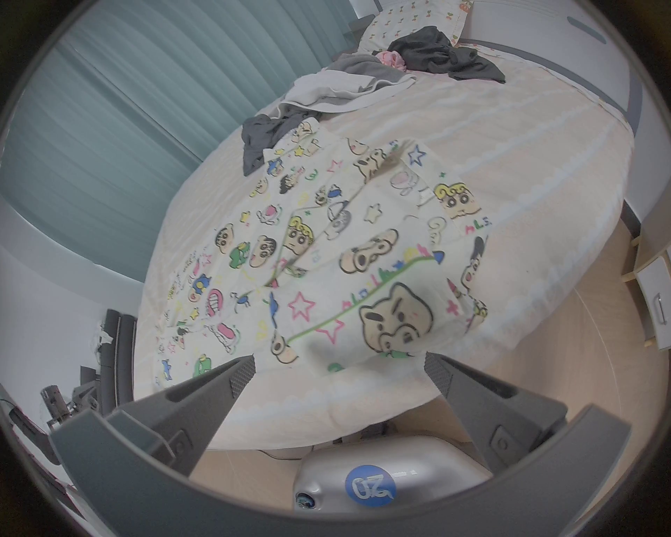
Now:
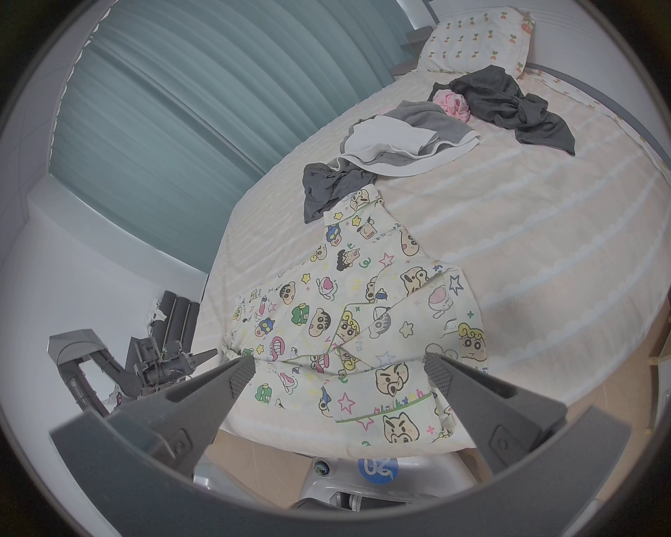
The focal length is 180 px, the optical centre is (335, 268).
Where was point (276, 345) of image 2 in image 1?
[213, 299]
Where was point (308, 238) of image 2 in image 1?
[247, 186]
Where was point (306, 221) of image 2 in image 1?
[245, 174]
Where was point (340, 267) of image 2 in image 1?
[283, 191]
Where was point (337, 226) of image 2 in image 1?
[278, 159]
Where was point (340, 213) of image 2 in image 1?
[281, 149]
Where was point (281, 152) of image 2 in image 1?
[220, 138]
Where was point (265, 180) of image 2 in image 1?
[203, 165]
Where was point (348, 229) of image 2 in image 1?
[291, 160]
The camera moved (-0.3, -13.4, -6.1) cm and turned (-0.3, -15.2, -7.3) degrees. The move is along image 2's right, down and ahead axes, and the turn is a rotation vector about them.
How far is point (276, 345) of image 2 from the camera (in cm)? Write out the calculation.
Same point in image 1: (213, 299)
Lens distortion: too large to triangulate
Estimated depth ≈ 35.5 cm
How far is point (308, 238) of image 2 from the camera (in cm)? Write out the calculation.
Same point in image 1: (247, 186)
Lens distortion: too large to triangulate
Estimated depth ≈ 47.8 cm
